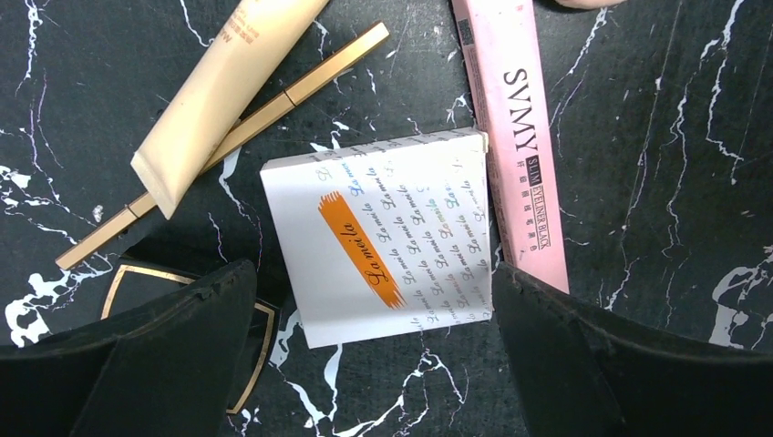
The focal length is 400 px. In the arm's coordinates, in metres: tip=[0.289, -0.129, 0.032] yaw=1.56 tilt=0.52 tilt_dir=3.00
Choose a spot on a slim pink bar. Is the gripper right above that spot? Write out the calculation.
Slim pink bar: at (495, 22)
Spot straight below the gripper: (372, 267)
Gap right in the image ≈ 0.039 m
Gap up in the image ≈ 0.084 m
Image right, in the arm's axes = (cos(yaw), sin(yaw)) = (cos(1.56), sin(1.56)) = (0.011, 1.000)
Image up, in the arm's axes = (-sin(yaw), cos(yaw)) = (-1.000, 0.011)
Move = gap right * image right + gap up * image up = 0.039 * (0.011, 1.000) + 0.084 * (-1.000, 0.011) = (-0.084, 0.040) m
New position = tip + move = (0.289, -0.129) + (-0.084, 0.040) = (0.205, -0.089) m
Length of the move = sqrt((-0.084)^2 + 0.040^2) = 0.093 m
Lined up (within 0.02 m)? 0.093 >= 0.02, so no
